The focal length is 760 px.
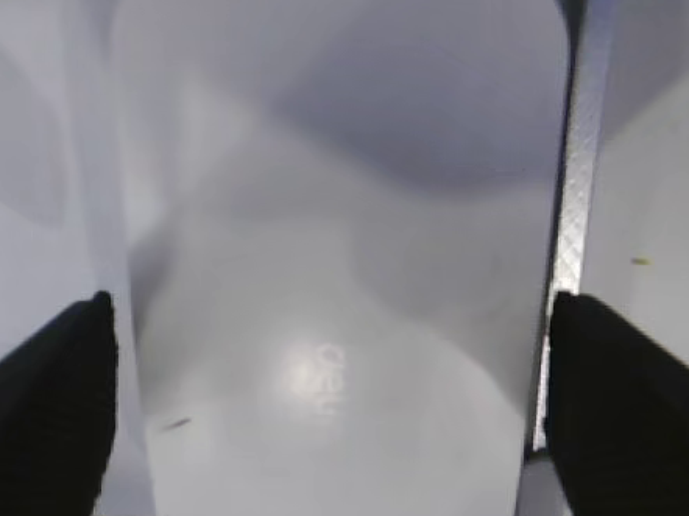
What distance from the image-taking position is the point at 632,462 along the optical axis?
94 millimetres

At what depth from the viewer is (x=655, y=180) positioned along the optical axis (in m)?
0.148

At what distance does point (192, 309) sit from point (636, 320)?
98 mm

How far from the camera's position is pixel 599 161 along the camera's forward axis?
147 mm

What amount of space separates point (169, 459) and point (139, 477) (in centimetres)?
5.2

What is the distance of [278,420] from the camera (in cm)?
12.4

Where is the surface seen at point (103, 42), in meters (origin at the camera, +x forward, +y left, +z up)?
(0.129, 0.042, 0.037)

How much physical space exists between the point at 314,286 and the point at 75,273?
6.3 centimetres

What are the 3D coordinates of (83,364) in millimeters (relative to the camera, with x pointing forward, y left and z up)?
(106, 36, -14)

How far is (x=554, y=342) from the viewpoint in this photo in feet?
0.382

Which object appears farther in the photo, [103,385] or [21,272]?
[21,272]

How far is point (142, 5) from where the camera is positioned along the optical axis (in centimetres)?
9.9

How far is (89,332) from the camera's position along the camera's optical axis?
0.352 ft

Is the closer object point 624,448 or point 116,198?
point 624,448

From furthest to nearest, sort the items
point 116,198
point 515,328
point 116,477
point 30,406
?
1. point 116,477
2. point 116,198
3. point 515,328
4. point 30,406

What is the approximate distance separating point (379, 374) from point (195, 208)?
3.8cm

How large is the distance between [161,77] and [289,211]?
26 mm

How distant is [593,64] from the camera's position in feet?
0.424

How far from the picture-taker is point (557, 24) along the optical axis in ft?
0.320

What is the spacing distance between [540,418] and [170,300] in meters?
0.078

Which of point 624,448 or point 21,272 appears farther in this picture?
point 21,272

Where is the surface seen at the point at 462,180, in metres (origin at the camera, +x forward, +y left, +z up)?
(0.105, -0.016, 0.011)

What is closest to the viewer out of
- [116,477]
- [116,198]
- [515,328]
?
[515,328]
